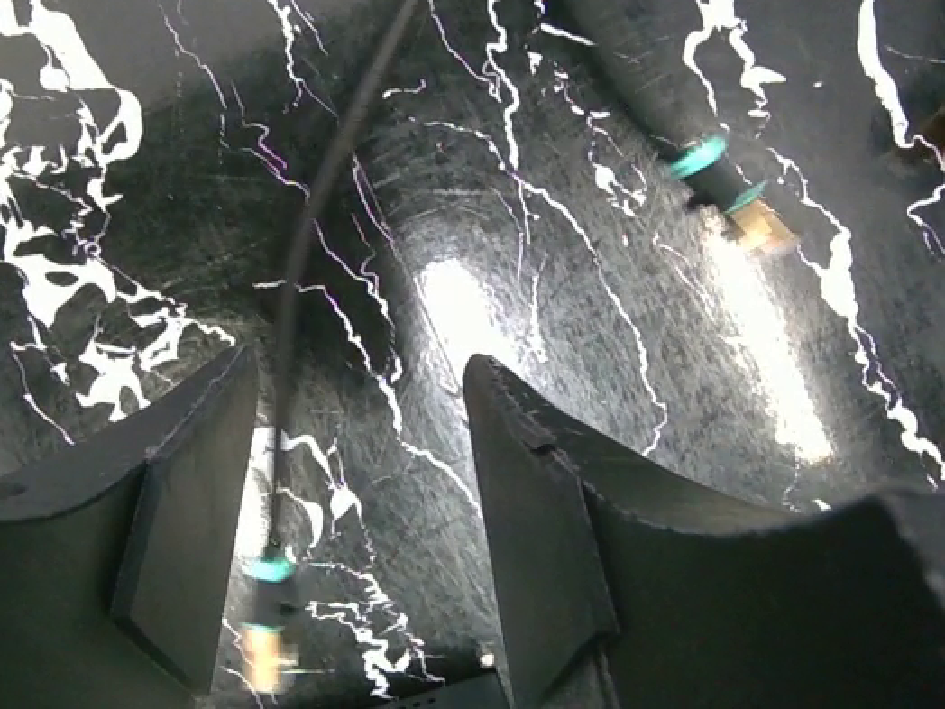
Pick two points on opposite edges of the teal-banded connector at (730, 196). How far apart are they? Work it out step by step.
Real span ≈ 4.5 cm
Opposite edges: (685, 148), (779, 250)
Span in pixels = sqrt((779 - 685)^2 + (250 - 148)^2) = 139 px
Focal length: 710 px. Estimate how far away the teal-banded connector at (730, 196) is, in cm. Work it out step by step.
Depth = focal length * real span / span in pixels = 710 * 4.5 / 139 = 23.0 cm
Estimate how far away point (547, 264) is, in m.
0.220
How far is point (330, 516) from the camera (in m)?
0.225
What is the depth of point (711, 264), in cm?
22.2
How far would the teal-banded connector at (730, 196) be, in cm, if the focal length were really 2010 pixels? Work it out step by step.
Depth = focal length * real span / span in pixels = 2010 * 4.5 / 139 = 65.1 cm
